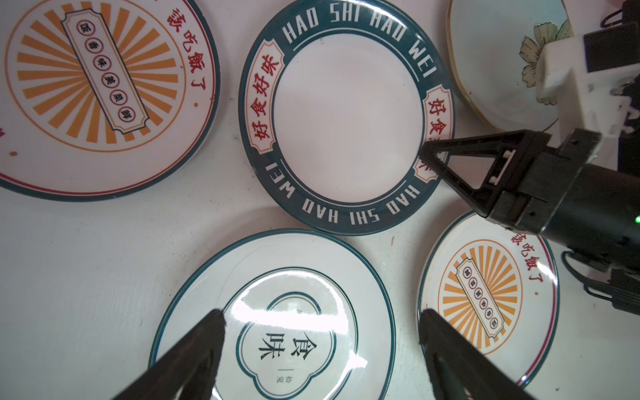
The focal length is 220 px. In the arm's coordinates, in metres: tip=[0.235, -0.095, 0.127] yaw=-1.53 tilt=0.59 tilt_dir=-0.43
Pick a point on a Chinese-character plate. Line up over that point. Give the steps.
Chinese-character plate: at (287, 340)
Spot straight below the gripper: (285, 263)
Gap right in the image: about 0.002 m
Gap up in the image: about -0.063 m
Image right, in the arm's axes = (cos(yaw), sin(yaw)) = (cos(-1.53), sin(-1.53)) = (0.041, -0.999)
Image up, in the arm's axes = (-sin(yaw), cos(yaw)) = (0.999, 0.041)
Move = gap right * image right + gap up * image up = 0.002 * (0.041, -0.999) + (-0.063) * (0.999, 0.041) = (-0.063, -0.005) m
New position = tip + move = (0.235, -0.095) + (-0.063, -0.005) = (0.172, -0.100) m
Length of the move = sqrt((-0.063)^2 + (-0.005)^2) = 0.063 m
Lined up before moving (within 0.02 m)? 0.063 >= 0.02, so no
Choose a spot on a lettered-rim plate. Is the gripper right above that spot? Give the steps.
Lettered-rim plate: at (346, 117)
Spot straight below the gripper: (285, 263)
Gap right in the image: about 0.058 m
Gap up in the image: about 0.130 m
Image right, in the arm's axes = (cos(yaw), sin(yaw)) = (cos(-1.53), sin(-1.53)) = (0.041, -0.999)
Image up, in the arm's axes = (-sin(yaw), cos(yaw)) = (0.999, 0.041)
Move = gap right * image right + gap up * image up = 0.058 * (0.041, -0.999) + 0.130 * (0.999, 0.041) = (0.132, -0.053) m
New position = tip + move = (0.235, -0.095) + (0.132, -0.053) = (0.367, -0.148) m
Length of the move = sqrt(0.132^2 + (-0.053)^2) = 0.142 m
Lined up (within 0.02 m)? 0.142 >= 0.02, so no
